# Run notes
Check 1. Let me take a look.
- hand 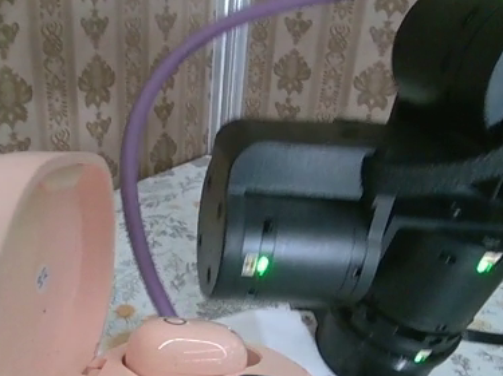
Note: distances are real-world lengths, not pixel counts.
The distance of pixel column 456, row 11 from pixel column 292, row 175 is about 81 millimeters.
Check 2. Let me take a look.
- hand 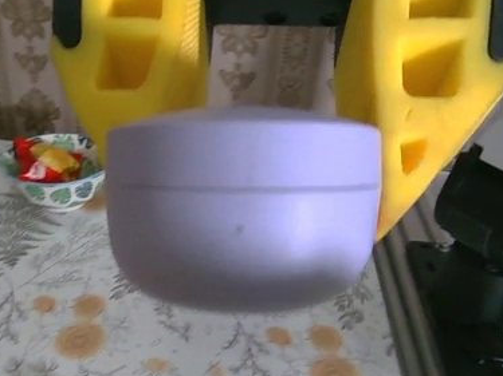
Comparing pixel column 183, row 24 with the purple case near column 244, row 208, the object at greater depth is pixel column 183, row 24.
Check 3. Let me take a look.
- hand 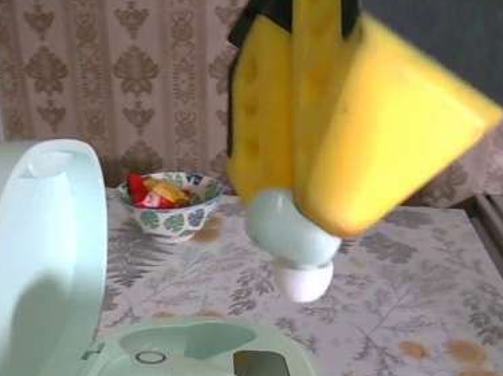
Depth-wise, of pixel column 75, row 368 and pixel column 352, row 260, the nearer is pixel column 75, row 368.
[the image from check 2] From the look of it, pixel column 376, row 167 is 73 millimeters from the camera.
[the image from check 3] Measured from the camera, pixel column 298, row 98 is 118 millimeters away.
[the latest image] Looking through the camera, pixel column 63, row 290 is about 89 millimeters away.
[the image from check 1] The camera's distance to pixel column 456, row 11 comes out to 198 millimeters.
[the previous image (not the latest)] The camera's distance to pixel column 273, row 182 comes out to 61 millimeters.
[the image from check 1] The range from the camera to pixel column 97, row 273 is 94 millimeters.
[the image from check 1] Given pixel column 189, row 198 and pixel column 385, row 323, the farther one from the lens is pixel column 189, row 198.
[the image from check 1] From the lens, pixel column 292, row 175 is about 187 millimeters away.
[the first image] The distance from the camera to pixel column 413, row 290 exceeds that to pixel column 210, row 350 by 128 millimeters.
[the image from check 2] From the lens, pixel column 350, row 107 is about 111 millimeters away.
